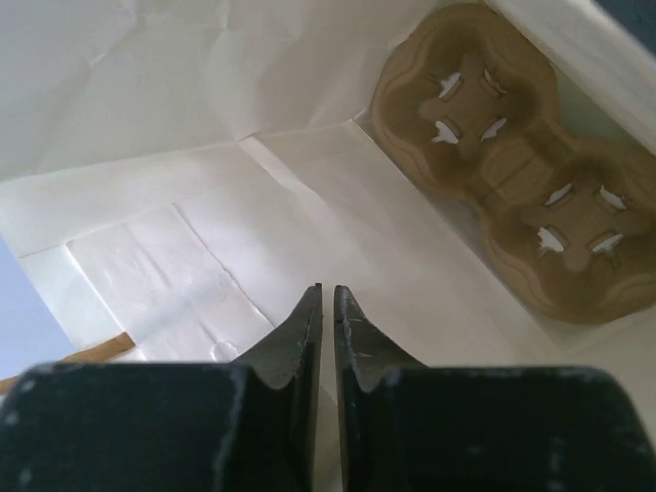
The brown cardboard cup carrier at (513,174) — depth, in centimetres? Just the number. It may not be in the frame, in which case answer "NOT_FOUND". -> 25.2
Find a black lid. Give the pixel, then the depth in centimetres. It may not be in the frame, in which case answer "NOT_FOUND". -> NOT_FOUND
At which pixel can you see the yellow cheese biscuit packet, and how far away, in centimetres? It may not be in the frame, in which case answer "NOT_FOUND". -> NOT_FOUND
Is pixel (581,151) at less than 40 cm from the camera? (yes/no) -> yes
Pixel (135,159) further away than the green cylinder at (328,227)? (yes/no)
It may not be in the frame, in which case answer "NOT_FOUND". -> NOT_FOUND
Looking at this photo, what's the depth of pixel (537,146), in centimetres? Just the number. -> 24.1
